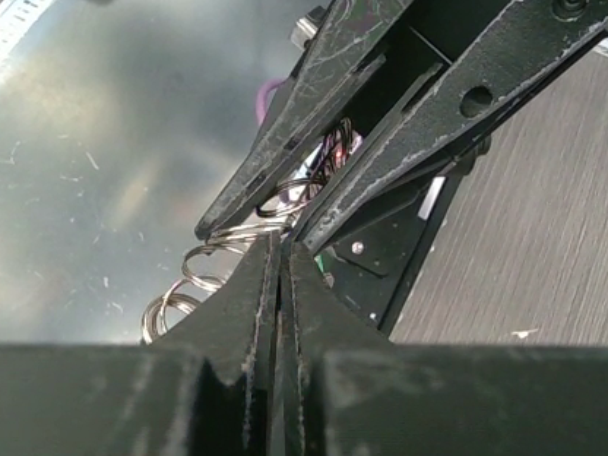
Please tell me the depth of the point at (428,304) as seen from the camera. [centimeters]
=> 50.8 centimeters
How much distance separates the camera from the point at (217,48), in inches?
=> 23.2 inches
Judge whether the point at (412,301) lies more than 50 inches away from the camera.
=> no
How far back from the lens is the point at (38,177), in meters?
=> 0.537 meters
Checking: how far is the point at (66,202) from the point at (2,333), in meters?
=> 0.127 meters
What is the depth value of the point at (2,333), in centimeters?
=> 49.0 centimeters
